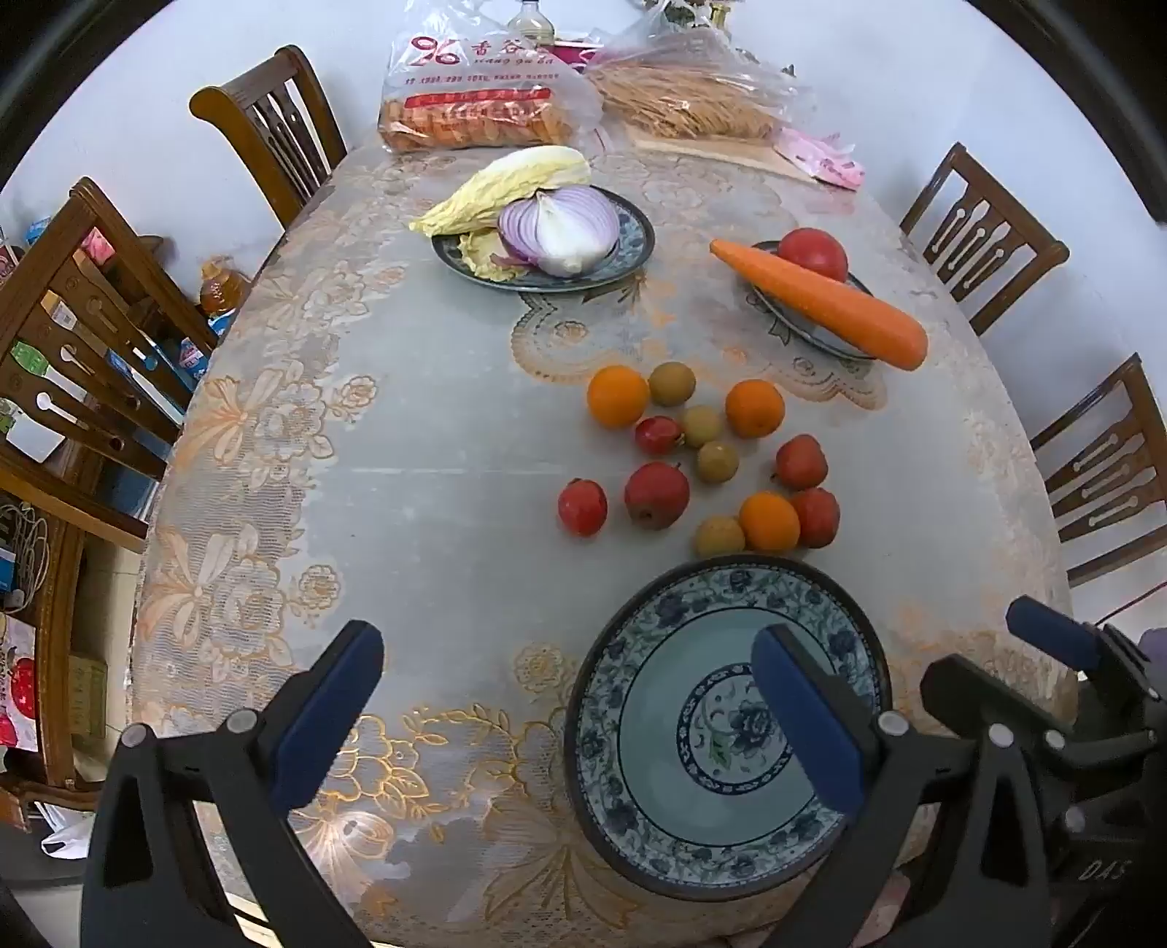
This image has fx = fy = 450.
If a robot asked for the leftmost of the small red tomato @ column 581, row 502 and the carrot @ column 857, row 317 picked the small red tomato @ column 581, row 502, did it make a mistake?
No.
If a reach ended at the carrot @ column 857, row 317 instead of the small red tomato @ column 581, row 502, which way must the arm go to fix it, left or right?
Left.
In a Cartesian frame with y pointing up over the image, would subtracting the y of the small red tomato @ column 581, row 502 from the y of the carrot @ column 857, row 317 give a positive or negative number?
Positive.
